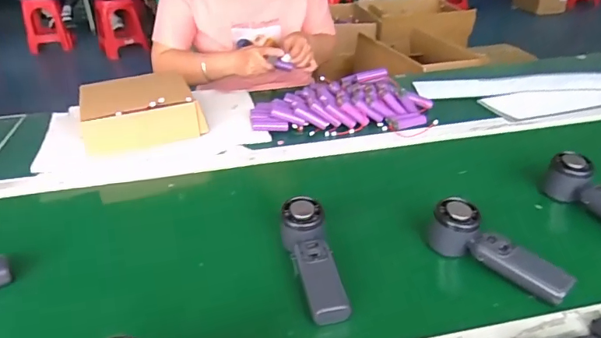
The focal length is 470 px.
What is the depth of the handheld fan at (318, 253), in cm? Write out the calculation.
Edge pixels: (294, 197), (330, 324)
Physical size ≈ 15.3 cm
Size in the image = √((330 − 294)² + (324 − 197)²) = 132 px
Distance = focal length × physical size / size in the image = 470 × 15.3 / 132 = 54.5 cm
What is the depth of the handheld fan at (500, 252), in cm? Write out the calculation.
Edge pixels: (432, 217), (572, 287)
Physical size ≈ 18.1 cm
Size in the image = √((572 − 432)² + (287 − 217)²) = 157 px
Distance = focal length × physical size / size in the image = 470 × 18.1 / 157 = 54.2 cm
